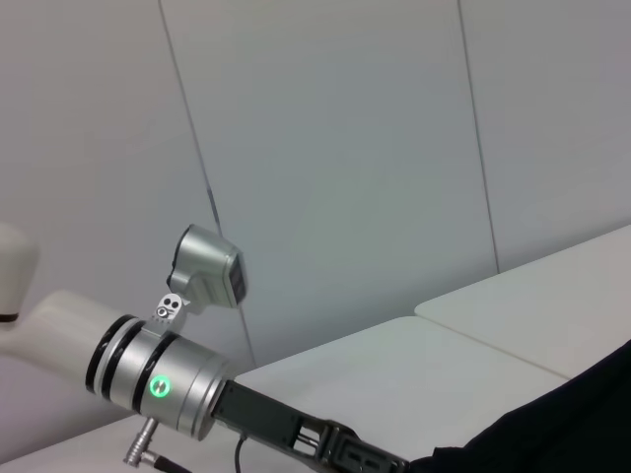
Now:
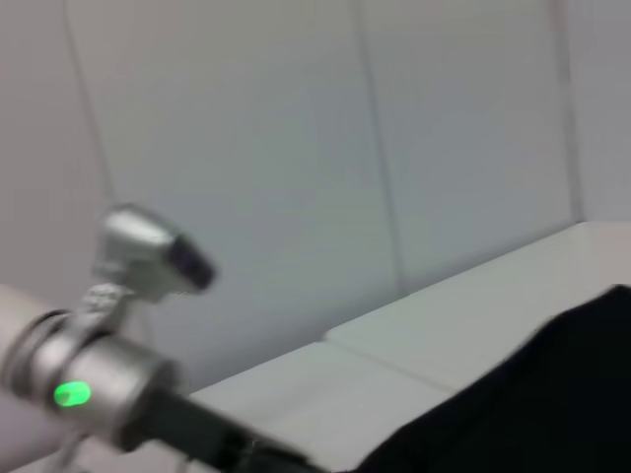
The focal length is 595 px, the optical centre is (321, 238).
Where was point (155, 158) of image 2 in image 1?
[245, 122]
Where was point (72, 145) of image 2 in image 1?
[166, 107]
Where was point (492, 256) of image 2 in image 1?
[595, 234]
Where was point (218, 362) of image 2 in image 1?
[302, 331]
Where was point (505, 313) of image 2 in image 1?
[613, 296]
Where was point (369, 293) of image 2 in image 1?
[458, 268]
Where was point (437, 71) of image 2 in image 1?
[544, 30]
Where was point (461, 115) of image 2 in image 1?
[569, 79]
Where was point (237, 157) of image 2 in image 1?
[327, 122]
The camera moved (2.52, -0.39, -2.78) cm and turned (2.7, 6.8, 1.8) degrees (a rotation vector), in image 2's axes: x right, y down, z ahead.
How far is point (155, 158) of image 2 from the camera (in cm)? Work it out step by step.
In image 1: (245, 122)
Lens distortion: small
With the camera's turn undone = (245, 122) rotated by (-2.7, -6.8, -1.8) degrees = (169, 152)
Disparity in x = 169 - 155 = 14 px
Pixels from centre = 169 - 321 = -152 px
Depth = (focal length · move right - pixels from centre · move ahead) / disparity = (595 · 2.52 - (-152) · (-2.78)) / 14 = (1499.4 - 422.56) / 14 = 1076.84 / 14 = 76.9 cm
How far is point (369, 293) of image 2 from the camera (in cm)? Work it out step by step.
In image 1: (458, 268)
Lens distortion: small
With the camera's turn undone = (458, 268) rotated by (-2.7, -6.8, -1.8) degrees = (387, 292)
Disparity in x = 387 - 369 = 18 px
Pixels from centre = 387 - 321 = 66 px
Depth = (focal length · move right - pixels from centre · move ahead) / disparity = (595 · 2.52 - 66 · (-2.78)) / 18 = (1499.4 - (-183.48)) / 18 = 1682.88 / 18 = 93.5 cm
